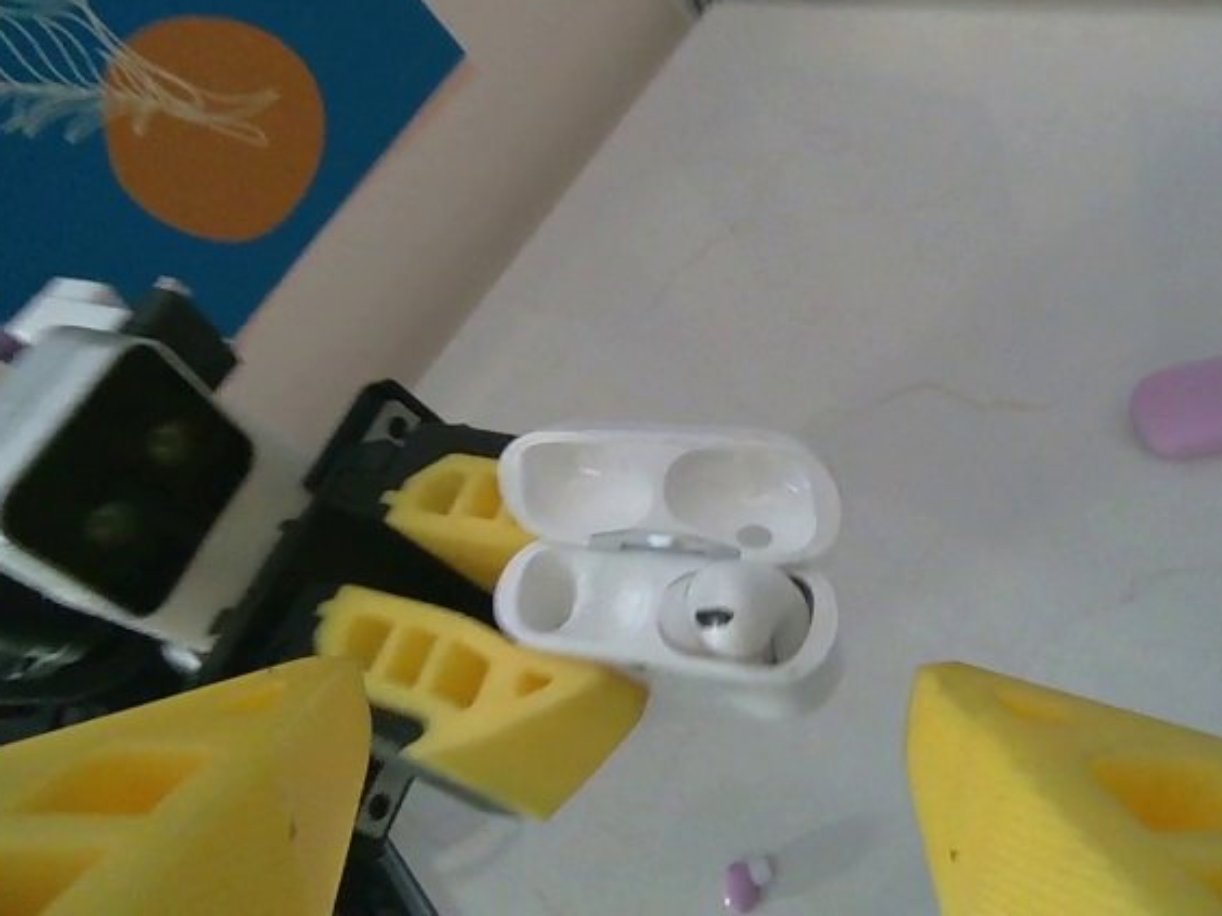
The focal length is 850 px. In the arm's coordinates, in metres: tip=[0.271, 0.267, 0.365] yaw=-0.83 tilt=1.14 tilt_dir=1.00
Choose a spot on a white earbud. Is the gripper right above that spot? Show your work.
White earbud: at (743, 611)
Going straight down, the gripper lands at: (1056, 908)
Gap right in the image ≈ -0.001 m
Gap up in the image ≈ 0.023 m
Image right, in the arm's axes = (cos(yaw), sin(yaw)) = (cos(-0.83), sin(-0.83)) = (0.675, -0.738)
Image up, in the arm's axes = (-sin(yaw), cos(yaw)) = (0.738, 0.675)
Move = gap right × image right + gap up × image up = -0.001 × (0.675, -0.738) + 0.023 × (0.738, 0.675) = (0.016, 0.016) m
Goal = tip + move = (0.271, 0.267) + (0.016, 0.016) = (0.287, 0.283) m
Length of the move = √(0.016² + 0.016²) = 0.023 m
Lined up (within 0.02 m)? 0.023 ≥ 0.02, so no
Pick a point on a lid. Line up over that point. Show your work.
Lid: at (689, 491)
Going straight down, the gripper lands at: (1056, 908)
Gap right in the image ≈ -0.008 m
Gap up in the image ≈ 0.044 m
Image right, in the arm's axes = (cos(yaw), sin(yaw)) = (cos(-0.83), sin(-0.83)) = (0.675, -0.738)
Image up, in the arm's axes = (-sin(yaw), cos(yaw)) = (0.738, 0.675)
Move = gap right × image right + gap up × image up = -0.008 × (0.675, -0.738) + 0.044 × (0.738, 0.675) = (0.027, 0.036) m
Goal = tip + move = (0.271, 0.267) + (0.027, 0.036) = (0.298, 0.303) m
Length of the move = √(0.027² + 0.036²) = 0.045 m
Lined up to begin with (within 0.02 m)? 0.045 ≥ 0.02, so no
